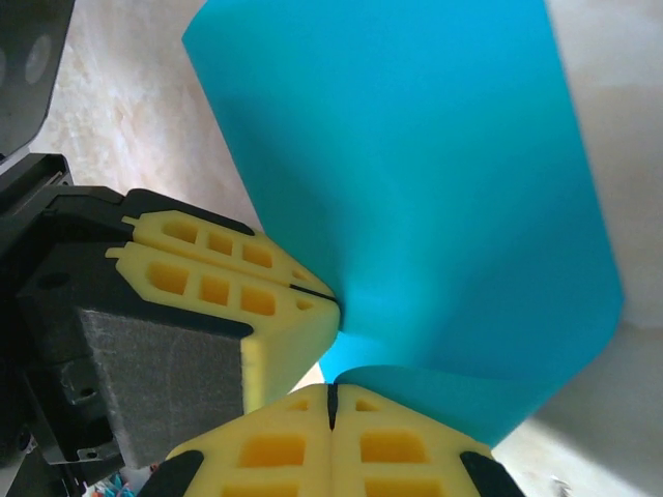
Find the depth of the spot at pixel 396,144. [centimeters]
9.5
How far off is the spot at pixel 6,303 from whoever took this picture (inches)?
3.4
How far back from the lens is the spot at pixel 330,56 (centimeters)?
10.1
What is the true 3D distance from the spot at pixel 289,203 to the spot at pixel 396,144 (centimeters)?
4.7
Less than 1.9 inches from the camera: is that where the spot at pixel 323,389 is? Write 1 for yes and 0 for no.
0
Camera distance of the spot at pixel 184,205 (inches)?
5.0
